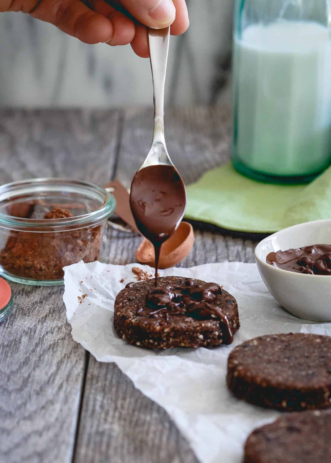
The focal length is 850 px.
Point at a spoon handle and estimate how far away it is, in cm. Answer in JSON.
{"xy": [158, 77], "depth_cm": 47.9}
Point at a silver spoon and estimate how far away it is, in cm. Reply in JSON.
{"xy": [157, 164], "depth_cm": 48.5}
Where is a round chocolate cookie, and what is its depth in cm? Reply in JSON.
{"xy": [175, 313], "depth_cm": 44.1}
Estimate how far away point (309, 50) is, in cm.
60.0
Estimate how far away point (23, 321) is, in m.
0.469
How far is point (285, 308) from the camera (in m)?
0.470
